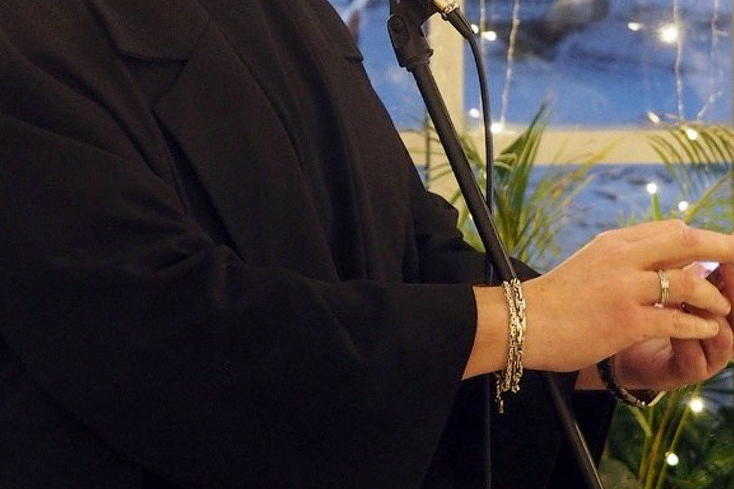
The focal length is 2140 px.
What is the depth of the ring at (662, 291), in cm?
146.0
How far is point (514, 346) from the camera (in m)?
1.489
